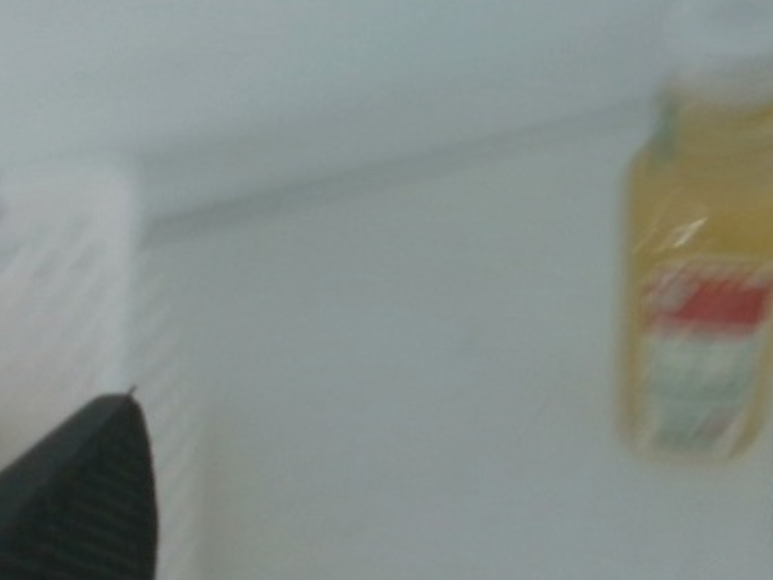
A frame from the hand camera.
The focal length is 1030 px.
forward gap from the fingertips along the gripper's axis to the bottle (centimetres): 20.3
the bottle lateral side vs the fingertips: right
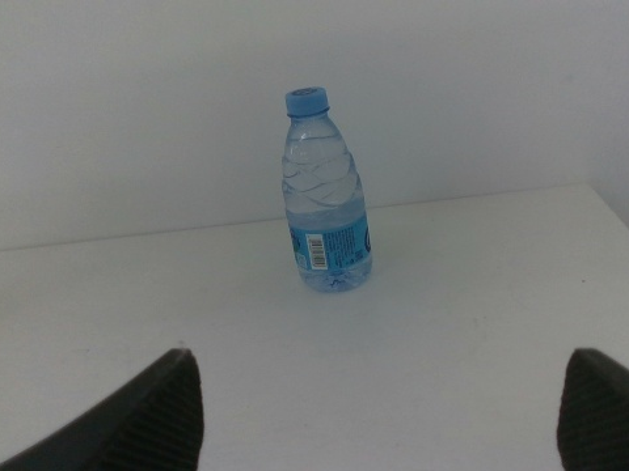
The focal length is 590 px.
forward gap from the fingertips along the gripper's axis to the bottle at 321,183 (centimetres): 33.6
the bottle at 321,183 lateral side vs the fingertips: left
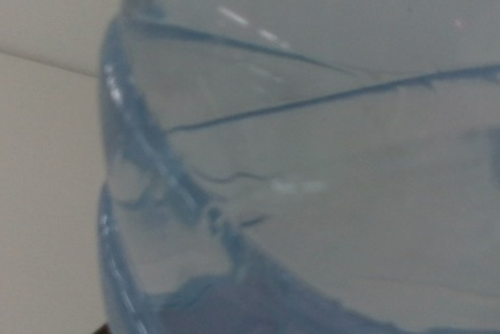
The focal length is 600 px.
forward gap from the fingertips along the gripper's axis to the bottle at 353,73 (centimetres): 17.1
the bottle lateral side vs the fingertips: right
